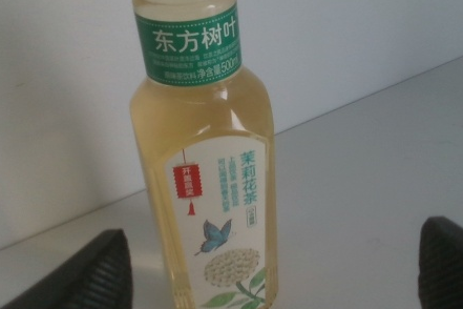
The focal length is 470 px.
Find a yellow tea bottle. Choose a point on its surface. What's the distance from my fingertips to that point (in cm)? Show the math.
Where the fingertips would meet: at (277, 260), depth ~ 11.9 cm
Yellow tea bottle: at (202, 147), depth ~ 20.1 cm
Forward = object depth - fingertip depth = 20.1 - 11.9 = 8.2 cm
Right of the fingertips ~ -2.9 cm
Down from the fingertips ~ -2.6 cm
Distance = sqrt(forward**2 + right**2 + down**2) = sqrt(8.2**2 + (-2.9)**2 + (-2.6)**2) = 9.1 cm
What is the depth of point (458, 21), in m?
0.485
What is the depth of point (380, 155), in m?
0.405
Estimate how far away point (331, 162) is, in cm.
39.8
